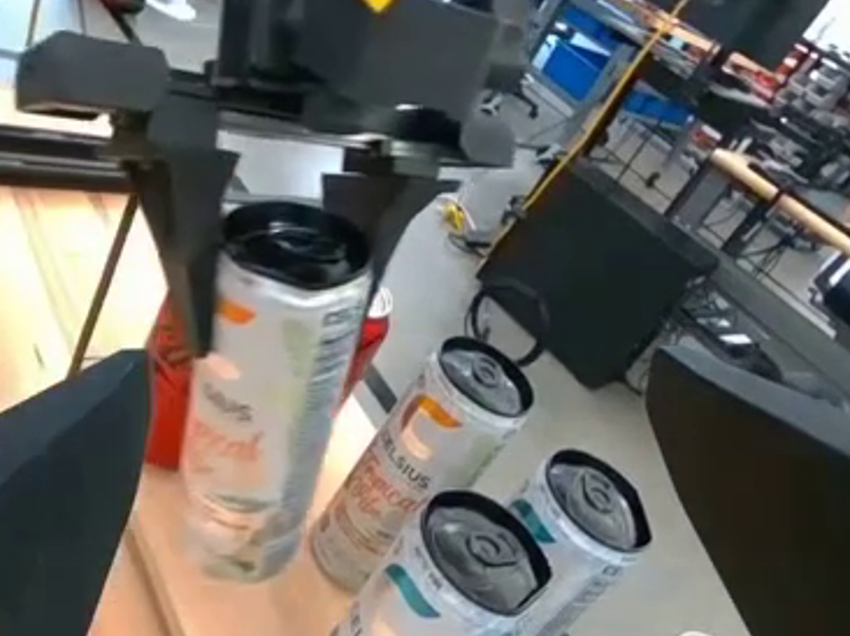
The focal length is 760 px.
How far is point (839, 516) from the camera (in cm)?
7.1
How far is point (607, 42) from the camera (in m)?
4.154
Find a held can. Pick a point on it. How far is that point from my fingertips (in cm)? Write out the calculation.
Where the fingertips would meet: at (410, 373), depth ≈ 10.9 cm
Held can: at (251, 428), depth ≈ 26.9 cm
Forward = object depth − fingertip depth = 26.9 − 10.9 = 16.0 cm
Right of the fingertips ≈ -4.1 cm
Down from the fingertips ≈ 4.7 cm
Straight-line distance = √(forward² + right² + down²) = √(16.0² + (-4.1)² + 4.7²) = 17.2 cm
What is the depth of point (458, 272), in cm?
280.3
